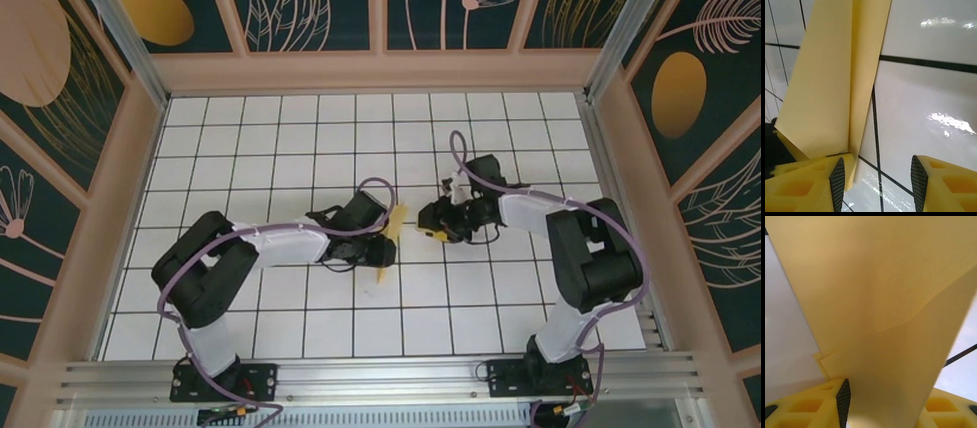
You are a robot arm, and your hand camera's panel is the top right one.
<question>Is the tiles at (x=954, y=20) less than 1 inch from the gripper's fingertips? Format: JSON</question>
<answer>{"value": false}</answer>
